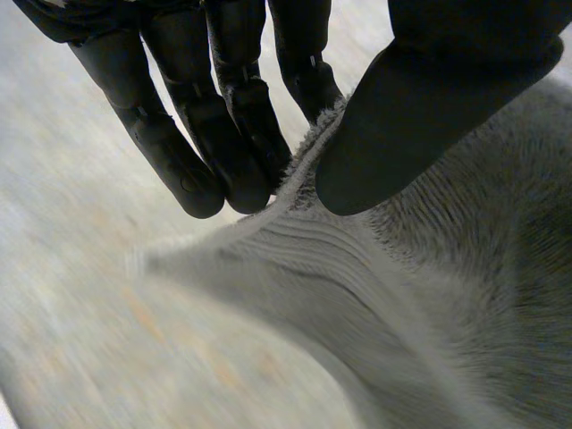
Query: Range to pixel (87, 168)?
A: 61.1 centimetres B: 213.8 centimetres C: 114.3 centimetres D: 399.7 centimetres
Result: A
Query: I'd like the distance from the camera to pixel (3, 245).
A: 250.2 centimetres B: 119.8 centimetres C: 57.4 centimetres D: 522.6 centimetres
Result: C
Query: Depth ordering question: pixel (130, 331) in front of pixel (43, 77) relative to the camera?
A: No B: Yes
Result: B
Query: How far is pixel (130, 331) located from pixel (87, 168)?
A: 29.5 centimetres B: 14.3 centimetres
Result: A
